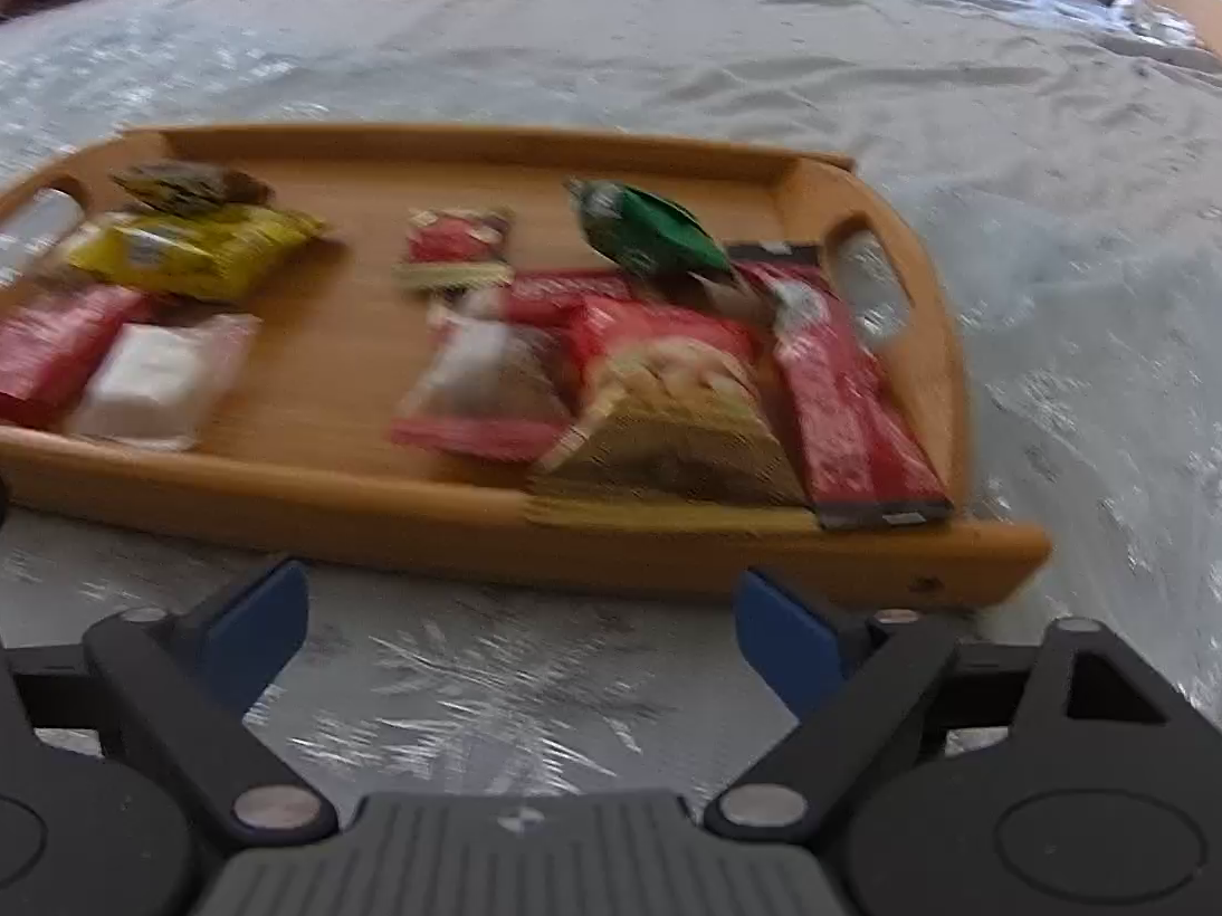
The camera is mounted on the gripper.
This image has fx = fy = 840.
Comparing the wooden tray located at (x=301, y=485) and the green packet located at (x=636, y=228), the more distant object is the green packet.
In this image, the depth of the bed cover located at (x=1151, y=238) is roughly 35 centimeters.
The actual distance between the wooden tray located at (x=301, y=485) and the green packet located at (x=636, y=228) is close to 14 centimeters.
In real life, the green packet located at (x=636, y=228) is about 6 centimeters long.
